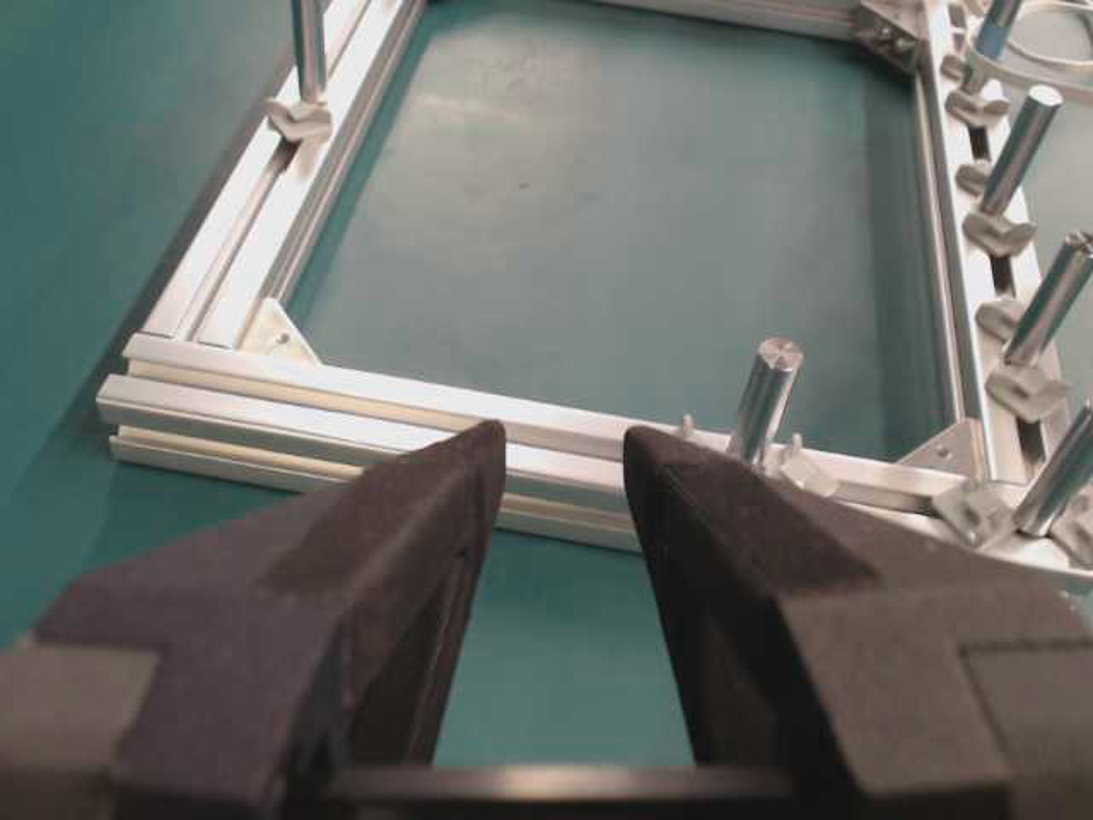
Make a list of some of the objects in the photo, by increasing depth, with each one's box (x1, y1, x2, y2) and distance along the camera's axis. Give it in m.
- silver metal rod: [728, 338, 804, 465]; 0.292 m
- silver metal rod: [1013, 401, 1093, 536]; 0.301 m
- silver metal clamp block: [1050, 489, 1093, 569]; 0.324 m
- silver metal clamp block: [932, 478, 1016, 548]; 0.325 m
- silver metal clamp block: [763, 434, 840, 497]; 0.333 m
- silver metal rod: [1004, 232, 1093, 366]; 0.336 m
- silver aluminum frame: [97, 0, 1093, 591]; 0.343 m
- silver metal clamp block: [985, 362, 1071, 424]; 0.357 m
- silver metal clamp block: [975, 297, 1025, 343]; 0.382 m
- silver metal rod: [980, 85, 1062, 215]; 0.387 m
- silver metal clamp block: [963, 210, 1037, 256]; 0.412 m
- silver metal rod: [290, 0, 328, 102]; 0.417 m
- silver metal clamp block: [955, 159, 992, 196]; 0.432 m
- silver metal clamp block: [944, 89, 1009, 128]; 0.465 m
- silver metal clamp block: [939, 51, 967, 80]; 0.488 m

